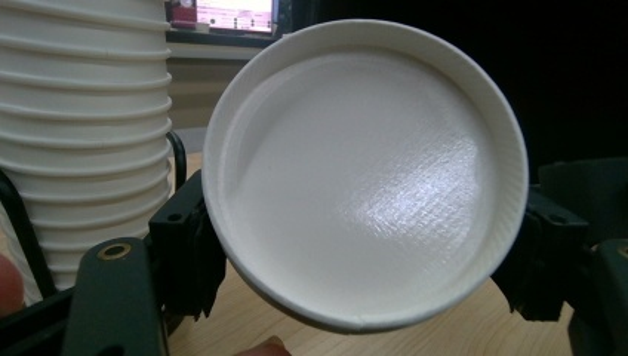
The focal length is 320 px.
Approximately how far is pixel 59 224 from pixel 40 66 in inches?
2.95

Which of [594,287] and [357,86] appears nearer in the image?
[594,287]

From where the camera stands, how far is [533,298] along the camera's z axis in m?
0.077

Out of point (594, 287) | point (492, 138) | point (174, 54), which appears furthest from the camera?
point (174, 54)

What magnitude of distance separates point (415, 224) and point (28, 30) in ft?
0.530

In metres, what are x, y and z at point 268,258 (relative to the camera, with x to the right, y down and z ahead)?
(-0.011, 0.020, 0.079)

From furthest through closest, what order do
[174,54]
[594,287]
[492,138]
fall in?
[174,54] → [492,138] → [594,287]

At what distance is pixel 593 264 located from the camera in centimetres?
6.6

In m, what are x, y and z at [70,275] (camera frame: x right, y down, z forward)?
(-0.131, 0.052, 0.172)

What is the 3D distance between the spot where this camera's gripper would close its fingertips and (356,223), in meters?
0.031

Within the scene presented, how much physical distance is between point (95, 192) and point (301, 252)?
0.133 m

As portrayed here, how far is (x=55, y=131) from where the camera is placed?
0.465ft

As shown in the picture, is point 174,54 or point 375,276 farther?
point 174,54

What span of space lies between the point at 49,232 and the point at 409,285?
6.93 inches

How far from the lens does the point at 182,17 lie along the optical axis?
1801 mm

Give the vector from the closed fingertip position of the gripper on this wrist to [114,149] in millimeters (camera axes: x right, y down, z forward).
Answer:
(-108, -22, 44)

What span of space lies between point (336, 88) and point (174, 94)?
1662 millimetres

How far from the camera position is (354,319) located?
6.6 centimetres

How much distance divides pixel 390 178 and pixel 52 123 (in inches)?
5.82

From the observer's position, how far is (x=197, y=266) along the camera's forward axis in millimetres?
75

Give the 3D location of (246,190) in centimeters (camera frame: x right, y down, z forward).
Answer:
(-1.8, 0.3, 8.5)

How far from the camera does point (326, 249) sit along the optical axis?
8.0cm

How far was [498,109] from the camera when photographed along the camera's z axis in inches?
3.26

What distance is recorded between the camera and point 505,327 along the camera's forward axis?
259 mm

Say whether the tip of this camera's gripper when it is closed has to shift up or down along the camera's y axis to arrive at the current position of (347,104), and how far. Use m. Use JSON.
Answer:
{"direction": "up", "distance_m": 0.028}

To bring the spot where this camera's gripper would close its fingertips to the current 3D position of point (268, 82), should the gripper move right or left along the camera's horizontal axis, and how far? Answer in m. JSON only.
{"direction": "left", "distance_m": 0.022}
